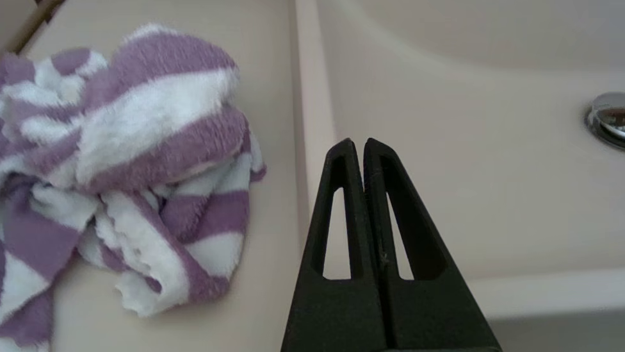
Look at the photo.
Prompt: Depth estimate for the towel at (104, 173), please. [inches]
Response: I'd estimate 7.4 inches.

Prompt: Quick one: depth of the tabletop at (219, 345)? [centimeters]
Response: 18.8 centimeters or so.

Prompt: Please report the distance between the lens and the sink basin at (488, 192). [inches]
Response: Around 13.0 inches.

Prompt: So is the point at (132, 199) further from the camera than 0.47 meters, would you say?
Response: No.

